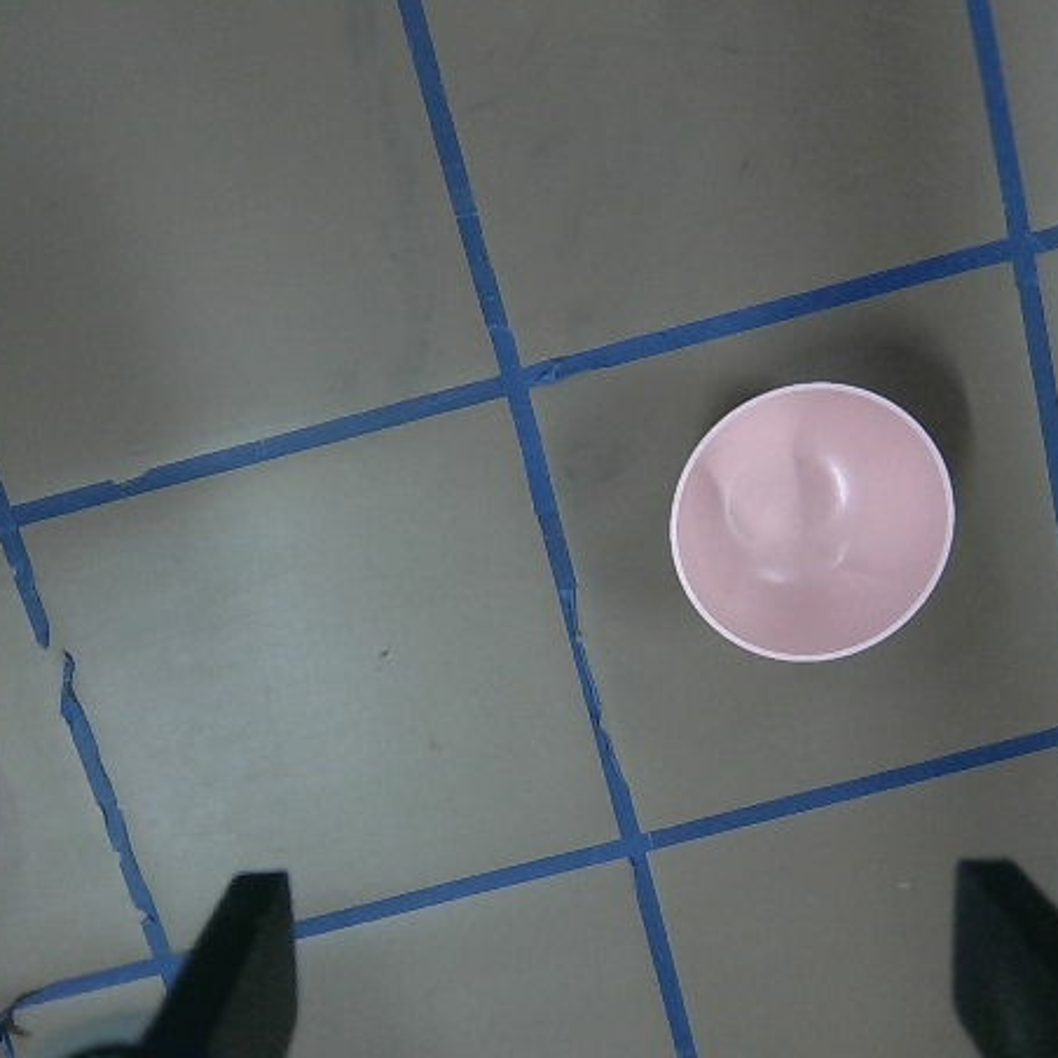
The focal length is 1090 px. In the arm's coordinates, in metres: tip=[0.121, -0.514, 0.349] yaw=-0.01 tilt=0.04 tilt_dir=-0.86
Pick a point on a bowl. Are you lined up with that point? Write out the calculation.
Bowl: at (815, 497)
Spot straight below the gripper: (548, 522)
Offset right in the picture ≈ 0.124 m
Offset up in the picture ≈ 0.009 m
Picture right, in the arm's axes = (cos(yaw), sin(yaw)) = (cos(-0.01), sin(-0.01)) = (1.000, -0.010)
Picture up, in the arm's axes = (-sin(yaw), cos(yaw)) = (0.010, 1.000)
Move = offset right × picture right + offset up × picture up = 0.124 × (1.000, -0.010) + 0.009 × (0.010, 1.000) = (0.124, 0.008) m
New position = tip + move = (0.121, -0.514) + (0.124, 0.008) = (0.245, -0.506) m
Distance to move = √(0.124² + 0.008²) = 0.124 m
Lined up (within 0.02 m)? 0.124 ≥ 0.02, so no
